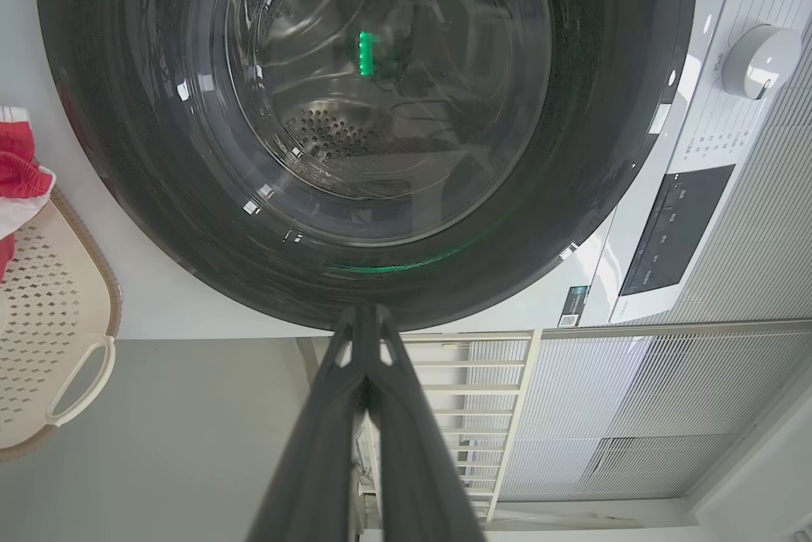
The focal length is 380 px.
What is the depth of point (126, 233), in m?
0.41
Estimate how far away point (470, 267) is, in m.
0.36
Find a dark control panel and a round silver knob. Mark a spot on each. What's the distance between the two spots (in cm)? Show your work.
Dark control panel: at (674, 232), depth ~ 39.0 cm
Round silver knob: at (760, 60), depth ~ 27.9 cm
Gap in the image plane ~ 13.2 cm
Depth gap = 39.0 - 27.9 = 11.1 cm
Straight-line distance = sqrt(gap in the image plane**2 + depth gap**2) = sqrt(13.2**2 + 11.1**2) = 17.2 cm
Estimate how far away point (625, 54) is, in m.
0.26
